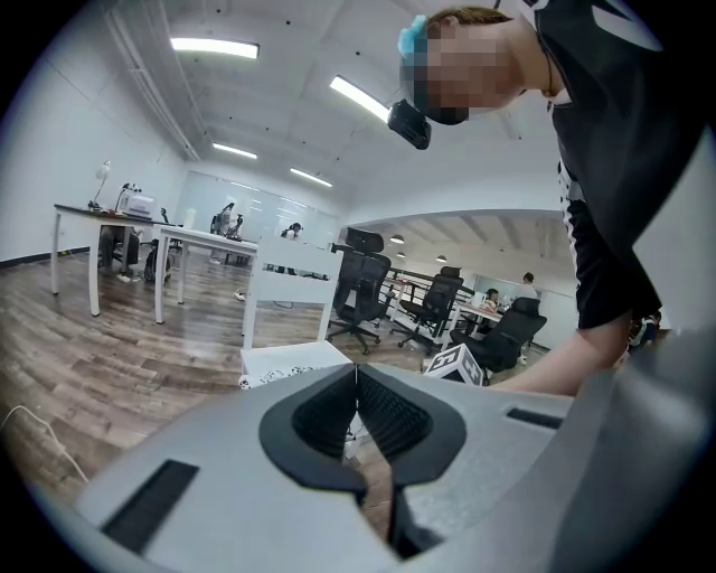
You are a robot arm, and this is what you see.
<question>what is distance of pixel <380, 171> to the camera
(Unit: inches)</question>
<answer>The distance between the lens and pixel <380, 171> is 176.7 in.</answer>
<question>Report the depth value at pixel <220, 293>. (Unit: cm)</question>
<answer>The range from the camera to pixel <220, 293> is 197.2 cm.</answer>
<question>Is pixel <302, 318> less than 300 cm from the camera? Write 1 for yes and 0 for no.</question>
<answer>1</answer>
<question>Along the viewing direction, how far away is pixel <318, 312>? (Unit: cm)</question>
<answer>Looking through the camera, pixel <318, 312> is about 246.9 cm away.</answer>
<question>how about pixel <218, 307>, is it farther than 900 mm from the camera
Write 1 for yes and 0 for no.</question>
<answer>1</answer>
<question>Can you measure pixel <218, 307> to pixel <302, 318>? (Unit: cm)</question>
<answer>The Euclidean distance from pixel <218, 307> to pixel <302, 318> measures 102.1 cm.</answer>
